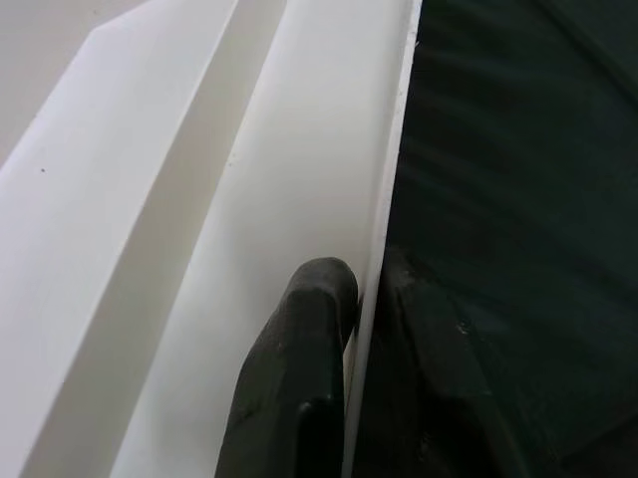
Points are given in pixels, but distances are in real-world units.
How far off is pixel (243,416) from pixel (302,323)?
0.017 m
How far off is pixel (227,199) from pixel (17,143)?
0.133 m
How far off is pixel (271,139) from pixel (296,61)?
0.047 m
